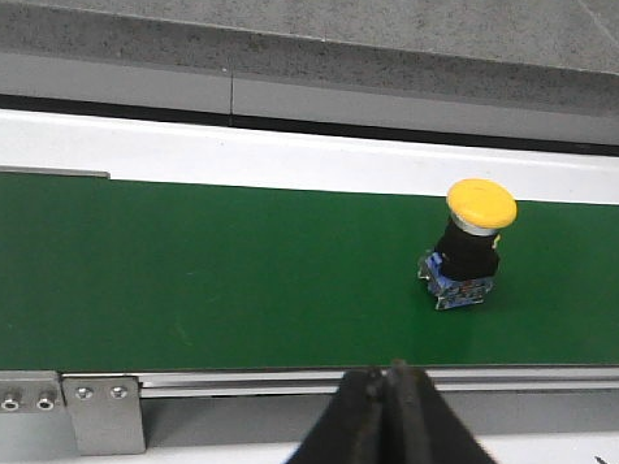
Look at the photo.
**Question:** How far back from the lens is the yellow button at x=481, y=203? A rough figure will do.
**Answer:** 0.33 m

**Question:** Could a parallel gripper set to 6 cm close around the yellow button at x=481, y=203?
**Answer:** yes

